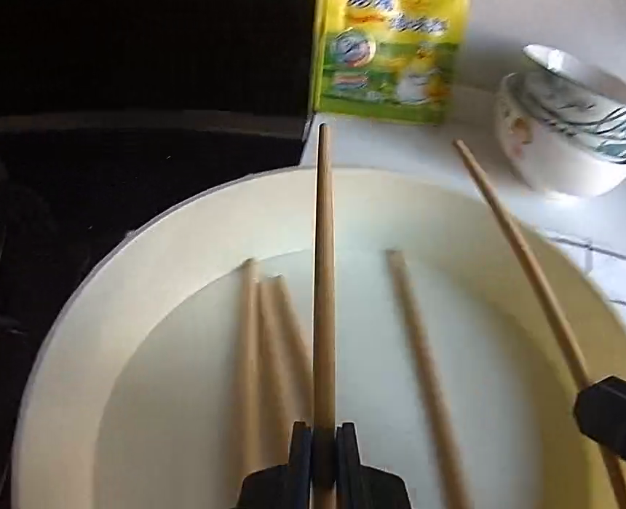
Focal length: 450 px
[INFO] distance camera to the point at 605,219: 36.1cm
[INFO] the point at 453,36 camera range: 35.5cm
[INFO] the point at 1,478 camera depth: 18.3cm
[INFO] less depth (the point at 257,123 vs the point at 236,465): the point at 236,465
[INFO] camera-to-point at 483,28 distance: 35.6cm
